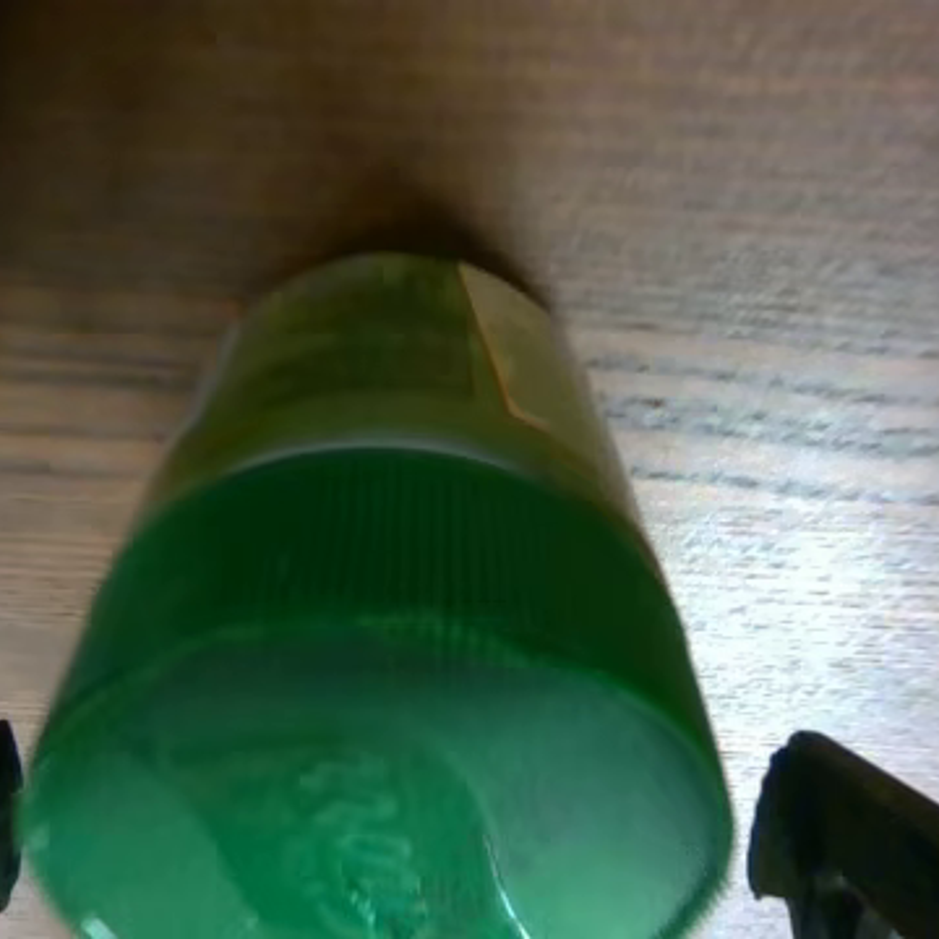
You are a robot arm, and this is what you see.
Operator: what's the in-plane offset to the green lid seen at (382, 702) from the tool tip's line
[A] 0.1 cm to the right / 2.7 cm down [B] 0.1 cm to the right / 2.7 cm up
Robot: [B] 0.1 cm to the right / 2.7 cm up
Operator: Along the viewing direction, how far away is the green lid seen at (382, 702)?
[A] 13.9 cm [B] 6.5 cm
Robot: [B] 6.5 cm
